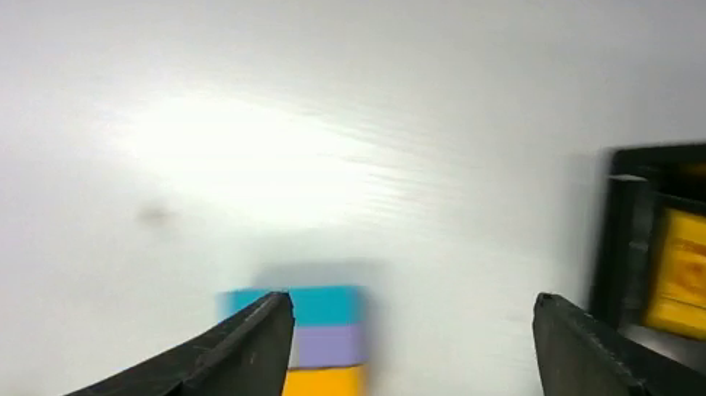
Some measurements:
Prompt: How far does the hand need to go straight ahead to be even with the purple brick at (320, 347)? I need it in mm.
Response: 51

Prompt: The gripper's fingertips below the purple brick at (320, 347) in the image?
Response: no

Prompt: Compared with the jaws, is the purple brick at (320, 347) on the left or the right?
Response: left

